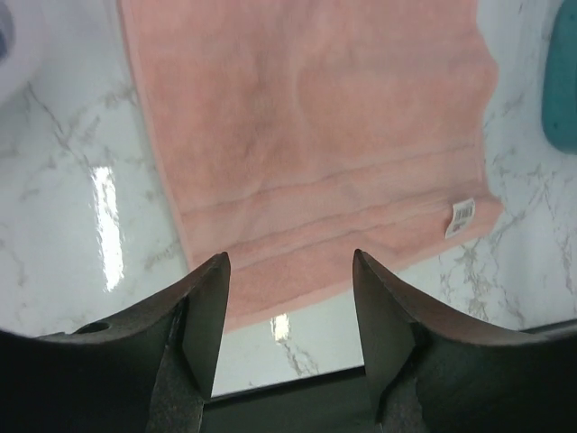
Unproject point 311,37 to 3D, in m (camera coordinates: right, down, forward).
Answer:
(0.017, -0.170, 0.331)

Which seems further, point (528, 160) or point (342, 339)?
point (528, 160)

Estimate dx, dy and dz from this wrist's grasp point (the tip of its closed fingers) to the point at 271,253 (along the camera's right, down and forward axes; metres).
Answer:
(-0.020, 0.016, 0.203)

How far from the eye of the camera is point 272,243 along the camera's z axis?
351 millimetres

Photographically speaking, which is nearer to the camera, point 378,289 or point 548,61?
point 378,289

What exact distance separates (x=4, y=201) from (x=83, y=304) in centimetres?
10.4

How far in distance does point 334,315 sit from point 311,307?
30mm

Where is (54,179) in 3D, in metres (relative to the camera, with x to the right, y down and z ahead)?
(-0.195, -0.031, 0.285)

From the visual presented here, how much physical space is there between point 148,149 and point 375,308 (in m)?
0.261

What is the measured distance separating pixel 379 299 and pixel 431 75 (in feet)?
1.136

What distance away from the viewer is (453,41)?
379mm

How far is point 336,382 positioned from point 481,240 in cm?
24.6

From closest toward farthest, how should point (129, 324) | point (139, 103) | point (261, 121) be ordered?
point (129, 324), point (139, 103), point (261, 121)

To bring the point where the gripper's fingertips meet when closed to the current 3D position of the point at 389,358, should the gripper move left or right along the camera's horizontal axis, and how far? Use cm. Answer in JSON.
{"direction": "right", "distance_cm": 2.7}

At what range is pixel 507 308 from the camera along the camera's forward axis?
465mm

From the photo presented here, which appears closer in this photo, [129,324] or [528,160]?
[129,324]

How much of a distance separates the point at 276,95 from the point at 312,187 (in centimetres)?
9.4

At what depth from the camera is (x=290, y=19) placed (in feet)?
1.060

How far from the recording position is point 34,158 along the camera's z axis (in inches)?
10.99

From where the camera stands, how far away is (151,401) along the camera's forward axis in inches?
2.68

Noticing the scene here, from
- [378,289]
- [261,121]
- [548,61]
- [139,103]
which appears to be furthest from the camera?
[548,61]

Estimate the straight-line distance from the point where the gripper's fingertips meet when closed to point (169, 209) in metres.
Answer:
0.202

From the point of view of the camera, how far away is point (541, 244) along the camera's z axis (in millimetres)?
467

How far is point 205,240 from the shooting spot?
33.0 cm

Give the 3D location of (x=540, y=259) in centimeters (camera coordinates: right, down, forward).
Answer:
(33.3, 5.6, 47.1)

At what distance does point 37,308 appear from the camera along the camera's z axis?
11.65 inches

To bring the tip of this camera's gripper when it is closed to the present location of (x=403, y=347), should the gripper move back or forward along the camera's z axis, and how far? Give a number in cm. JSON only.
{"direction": "back", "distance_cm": 6.8}
